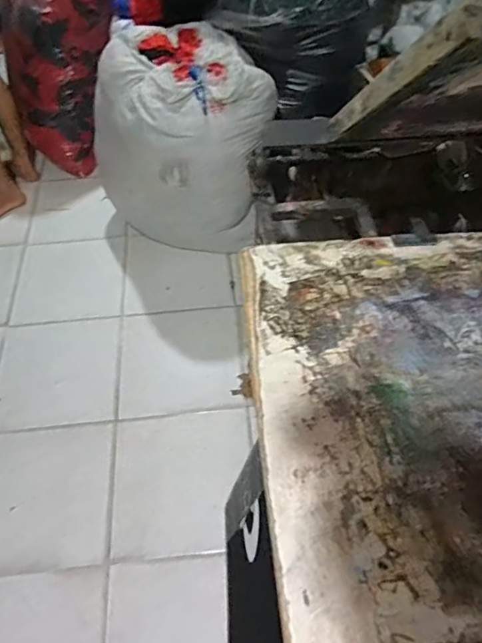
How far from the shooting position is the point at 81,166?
7.315 feet

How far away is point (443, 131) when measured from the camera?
2.514ft

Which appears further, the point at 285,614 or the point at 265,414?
the point at 265,414

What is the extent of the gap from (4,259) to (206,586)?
4.581ft

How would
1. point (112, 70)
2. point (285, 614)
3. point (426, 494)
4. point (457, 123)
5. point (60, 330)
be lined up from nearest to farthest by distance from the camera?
point (285, 614) < point (426, 494) < point (457, 123) < point (112, 70) < point (60, 330)

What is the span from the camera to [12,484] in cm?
134.5

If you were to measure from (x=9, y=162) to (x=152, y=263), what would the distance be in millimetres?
924

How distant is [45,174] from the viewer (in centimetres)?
224.1

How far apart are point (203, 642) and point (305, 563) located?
78.6cm

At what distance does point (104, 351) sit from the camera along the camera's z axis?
1.65 m

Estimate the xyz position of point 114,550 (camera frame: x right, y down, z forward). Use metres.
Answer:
(-0.337, 0.608, 1.283)

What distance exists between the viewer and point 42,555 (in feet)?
4.12

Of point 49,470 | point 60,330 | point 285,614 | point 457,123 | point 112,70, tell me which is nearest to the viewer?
point 285,614

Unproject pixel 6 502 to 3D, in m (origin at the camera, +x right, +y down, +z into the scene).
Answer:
(-0.635, 0.491, 1.309)

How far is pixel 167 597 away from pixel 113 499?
29.3 centimetres

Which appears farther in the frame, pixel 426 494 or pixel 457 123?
pixel 457 123

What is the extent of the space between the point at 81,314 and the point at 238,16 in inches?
44.75

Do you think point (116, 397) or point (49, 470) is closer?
point (49, 470)

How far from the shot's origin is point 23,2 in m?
1.78

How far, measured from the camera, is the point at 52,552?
4.142 feet

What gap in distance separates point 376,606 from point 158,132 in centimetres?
128.8

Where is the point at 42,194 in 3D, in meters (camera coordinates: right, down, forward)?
(-0.843, -0.543, 2.054)

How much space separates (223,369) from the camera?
61.78 inches
